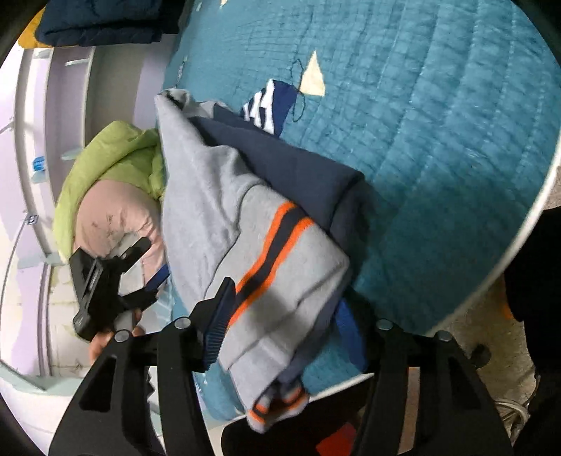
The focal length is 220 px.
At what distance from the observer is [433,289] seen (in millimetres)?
85

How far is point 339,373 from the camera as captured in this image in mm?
135

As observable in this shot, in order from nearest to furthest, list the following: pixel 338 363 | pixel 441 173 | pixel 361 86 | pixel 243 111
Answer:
pixel 441 173, pixel 361 86, pixel 338 363, pixel 243 111

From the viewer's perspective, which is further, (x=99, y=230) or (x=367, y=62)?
(x=99, y=230)

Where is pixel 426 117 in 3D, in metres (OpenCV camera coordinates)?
(0.069, -0.053, 0.076)

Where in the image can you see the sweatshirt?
(224,218)

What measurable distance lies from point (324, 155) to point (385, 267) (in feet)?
0.252

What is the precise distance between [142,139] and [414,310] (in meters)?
0.905

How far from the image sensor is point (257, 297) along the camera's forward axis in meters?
0.135

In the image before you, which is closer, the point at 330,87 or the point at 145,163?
the point at 330,87

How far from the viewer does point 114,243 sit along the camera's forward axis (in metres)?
0.626

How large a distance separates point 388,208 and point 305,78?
0.352 feet

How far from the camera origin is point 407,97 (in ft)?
0.260

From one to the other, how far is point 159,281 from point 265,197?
304 millimetres

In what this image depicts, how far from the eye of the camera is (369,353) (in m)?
0.070

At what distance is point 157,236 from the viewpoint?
648mm

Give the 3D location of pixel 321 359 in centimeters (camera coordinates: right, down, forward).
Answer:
(3.3, 10.5, 15.0)

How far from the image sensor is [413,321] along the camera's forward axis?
93 millimetres
